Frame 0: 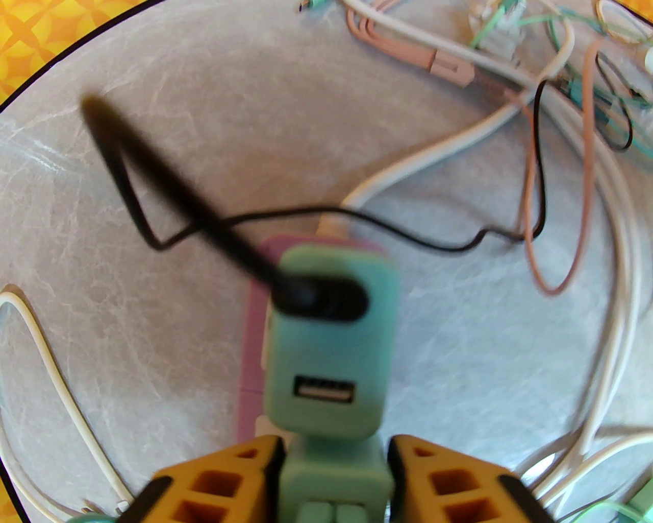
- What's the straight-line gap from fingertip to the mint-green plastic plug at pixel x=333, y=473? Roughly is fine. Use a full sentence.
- Distance from the claw tips to the mint-green plastic plug at pixel x=333, y=473 is estimated at 3 cm.
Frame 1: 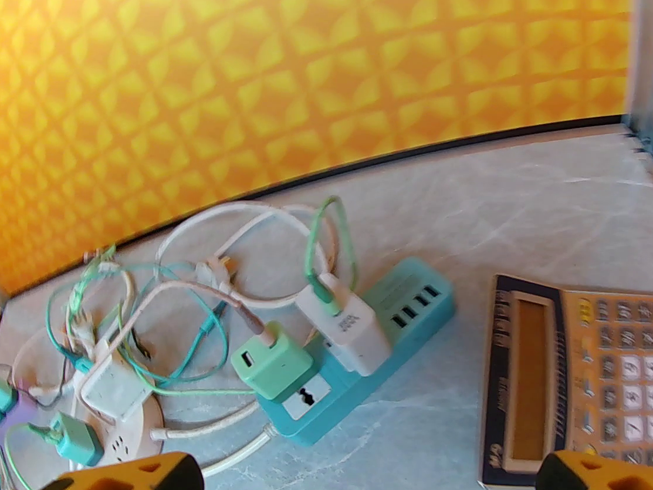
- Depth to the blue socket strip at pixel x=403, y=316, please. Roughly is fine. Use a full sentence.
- The camera is separated from the blue socket strip at pixel x=403, y=316 by 27 cm.
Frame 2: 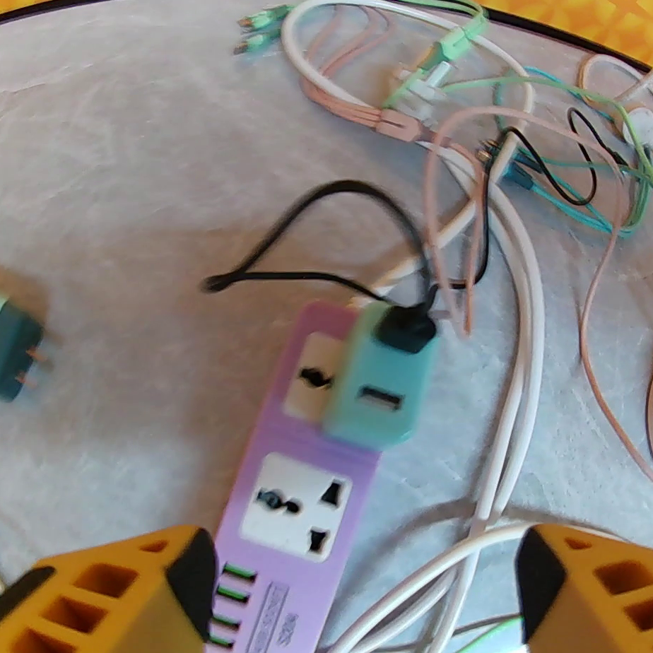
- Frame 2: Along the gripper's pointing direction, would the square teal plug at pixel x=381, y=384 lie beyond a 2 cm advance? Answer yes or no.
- yes
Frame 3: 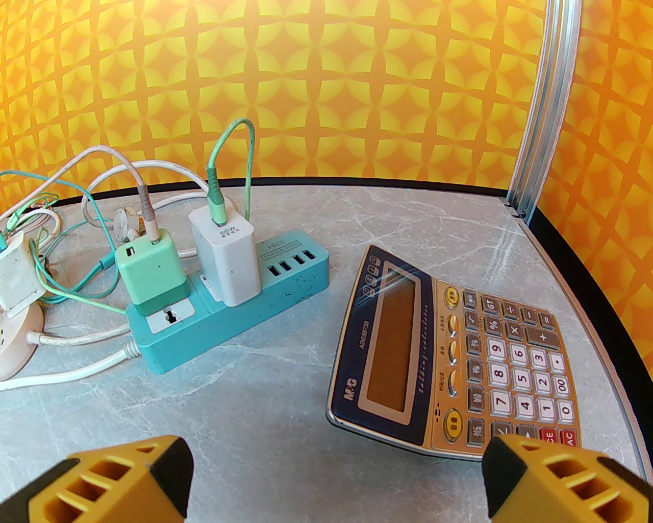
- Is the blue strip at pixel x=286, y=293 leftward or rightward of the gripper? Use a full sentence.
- In this image, the blue strip at pixel x=286, y=293 sits on the gripper's left.
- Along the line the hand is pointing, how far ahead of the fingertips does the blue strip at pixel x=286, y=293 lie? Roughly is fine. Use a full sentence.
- Looking down the gripper's axis, the fingertips are behind the blue strip at pixel x=286, y=293 by 16 cm.
